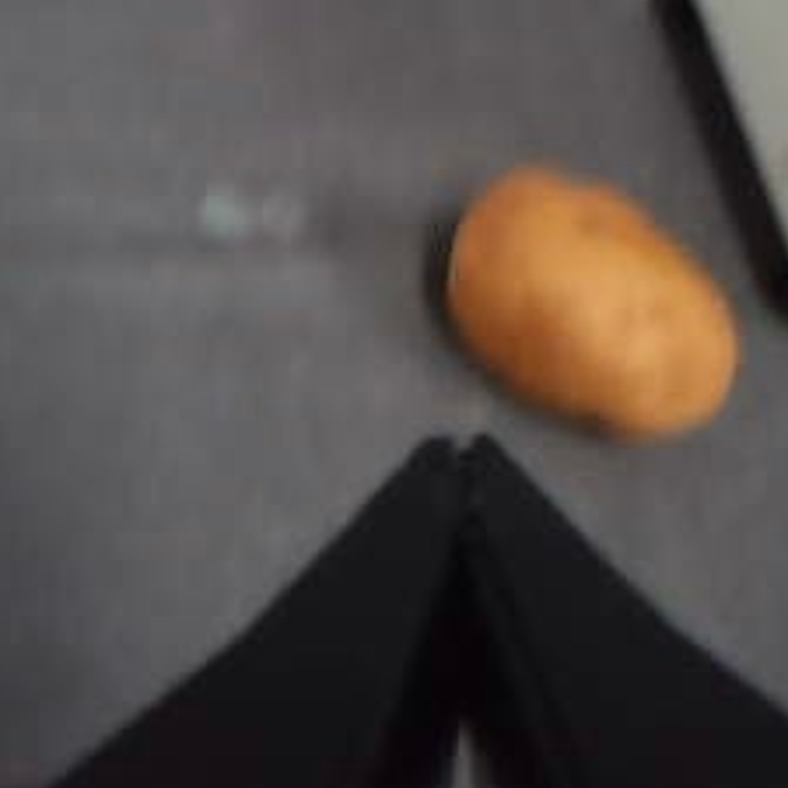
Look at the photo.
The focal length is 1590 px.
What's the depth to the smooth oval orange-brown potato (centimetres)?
~45.3 centimetres
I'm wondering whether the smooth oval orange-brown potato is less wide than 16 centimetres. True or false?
True
